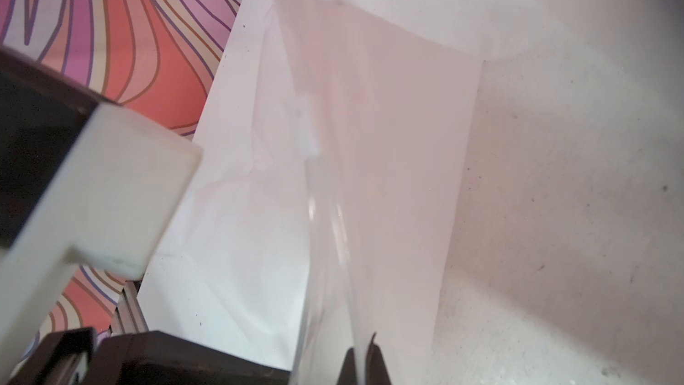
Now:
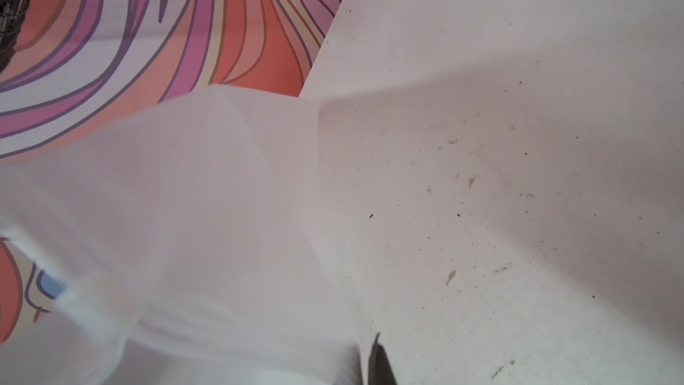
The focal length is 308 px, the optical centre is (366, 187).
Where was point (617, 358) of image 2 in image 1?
[464, 283]
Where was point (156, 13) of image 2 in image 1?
[21, 34]
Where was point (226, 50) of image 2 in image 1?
[114, 71]
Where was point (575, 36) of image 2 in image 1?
[416, 32]
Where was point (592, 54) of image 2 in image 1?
[429, 45]
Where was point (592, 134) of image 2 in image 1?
[434, 109]
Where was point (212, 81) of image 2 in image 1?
hidden
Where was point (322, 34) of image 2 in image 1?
[221, 50]
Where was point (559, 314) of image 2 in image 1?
[424, 260]
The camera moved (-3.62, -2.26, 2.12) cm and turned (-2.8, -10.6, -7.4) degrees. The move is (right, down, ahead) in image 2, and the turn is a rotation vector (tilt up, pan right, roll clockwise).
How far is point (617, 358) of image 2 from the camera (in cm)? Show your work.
In image 1: (464, 283)
Lens distortion: small, but non-square pixels can throw off triangulation
Depth by eye: about 14.1 cm
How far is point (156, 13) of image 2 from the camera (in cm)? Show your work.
In image 1: (21, 34)
Lens distortion: small, but non-square pixels can throw off triangulation
Depth by eye: about 36.6 cm
